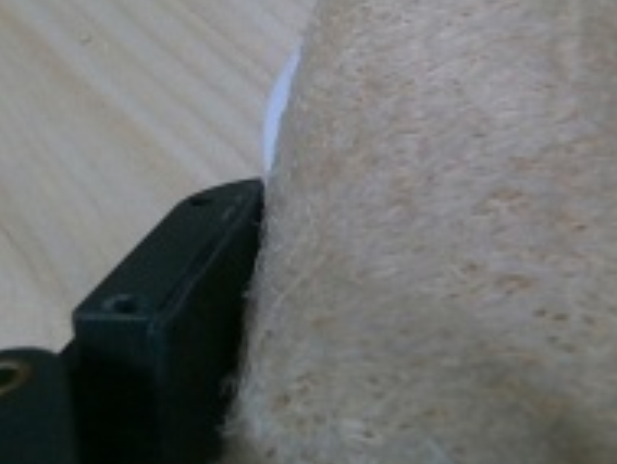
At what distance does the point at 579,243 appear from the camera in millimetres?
52

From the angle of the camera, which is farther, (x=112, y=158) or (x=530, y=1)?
(x=112, y=158)

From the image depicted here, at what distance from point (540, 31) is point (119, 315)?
0.149ft

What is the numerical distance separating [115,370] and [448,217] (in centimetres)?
3.3

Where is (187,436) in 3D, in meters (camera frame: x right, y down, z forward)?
(-0.011, 0.019, 0.072)

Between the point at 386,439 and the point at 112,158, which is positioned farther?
the point at 112,158

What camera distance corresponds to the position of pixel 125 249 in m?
0.139

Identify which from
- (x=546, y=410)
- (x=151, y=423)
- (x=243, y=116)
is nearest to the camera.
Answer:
(x=546, y=410)

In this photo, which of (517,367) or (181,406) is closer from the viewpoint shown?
(517,367)

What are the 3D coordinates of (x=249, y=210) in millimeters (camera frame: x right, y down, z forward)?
(-6, -3, 85)

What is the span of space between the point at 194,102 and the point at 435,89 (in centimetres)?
9.5

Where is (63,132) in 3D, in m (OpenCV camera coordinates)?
(-0.049, -0.021, 0.152)

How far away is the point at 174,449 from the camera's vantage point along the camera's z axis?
0.070 meters

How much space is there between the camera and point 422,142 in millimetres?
60

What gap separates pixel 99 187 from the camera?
14.5 cm

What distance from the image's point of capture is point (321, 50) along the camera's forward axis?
0.245ft

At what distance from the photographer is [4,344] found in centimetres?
13.6

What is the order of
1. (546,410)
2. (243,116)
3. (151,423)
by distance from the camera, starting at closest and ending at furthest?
(546,410) → (151,423) → (243,116)

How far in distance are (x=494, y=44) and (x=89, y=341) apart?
0.148 feet

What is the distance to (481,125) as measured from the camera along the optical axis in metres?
0.058

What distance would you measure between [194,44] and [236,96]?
17 mm

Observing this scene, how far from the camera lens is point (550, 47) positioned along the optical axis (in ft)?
0.196

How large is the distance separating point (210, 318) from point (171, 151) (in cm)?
7.9
